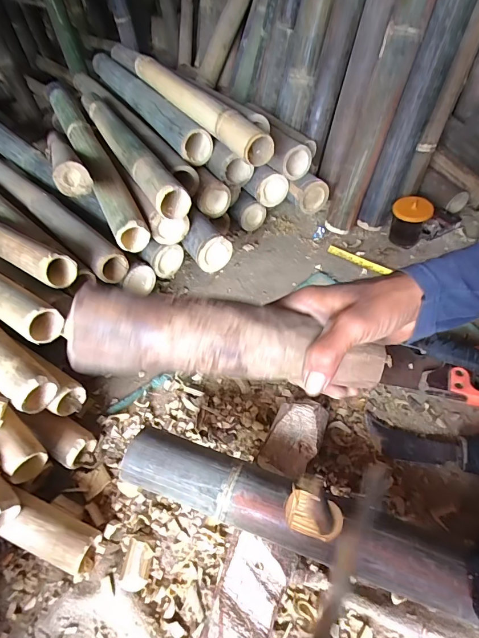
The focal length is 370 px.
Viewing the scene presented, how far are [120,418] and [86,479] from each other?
0.10 meters

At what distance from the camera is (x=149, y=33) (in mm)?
1864

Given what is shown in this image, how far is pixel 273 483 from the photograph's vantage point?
43.1 cm

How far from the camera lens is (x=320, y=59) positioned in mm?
804

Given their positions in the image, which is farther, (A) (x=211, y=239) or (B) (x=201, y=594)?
(A) (x=211, y=239)

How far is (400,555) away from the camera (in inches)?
15.21

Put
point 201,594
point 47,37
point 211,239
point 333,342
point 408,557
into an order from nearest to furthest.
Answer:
point 333,342 → point 408,557 → point 201,594 → point 211,239 → point 47,37

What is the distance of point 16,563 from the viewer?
1.655 feet

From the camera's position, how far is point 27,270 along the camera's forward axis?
0.59 m

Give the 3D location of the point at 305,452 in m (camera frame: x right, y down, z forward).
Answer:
(0.091, 0.182, 0.507)

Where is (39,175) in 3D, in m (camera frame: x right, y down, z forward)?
(-0.492, -0.353, 0.916)

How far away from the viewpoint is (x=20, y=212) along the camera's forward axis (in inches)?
30.79

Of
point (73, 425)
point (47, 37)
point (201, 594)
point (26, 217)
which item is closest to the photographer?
point (201, 594)

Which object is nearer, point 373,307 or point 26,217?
point 373,307

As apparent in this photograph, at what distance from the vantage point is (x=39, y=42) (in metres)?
1.72

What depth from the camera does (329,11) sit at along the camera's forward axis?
0.74m

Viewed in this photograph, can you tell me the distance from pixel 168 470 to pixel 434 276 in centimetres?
35.0

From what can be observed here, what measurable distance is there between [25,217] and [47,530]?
590 mm

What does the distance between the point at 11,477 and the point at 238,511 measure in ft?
0.98

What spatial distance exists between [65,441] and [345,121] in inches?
32.37

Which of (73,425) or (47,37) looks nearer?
(73,425)

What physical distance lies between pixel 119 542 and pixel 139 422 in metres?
0.17

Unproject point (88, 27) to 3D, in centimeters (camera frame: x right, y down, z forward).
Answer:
(-79.7, -153.9, 195.7)
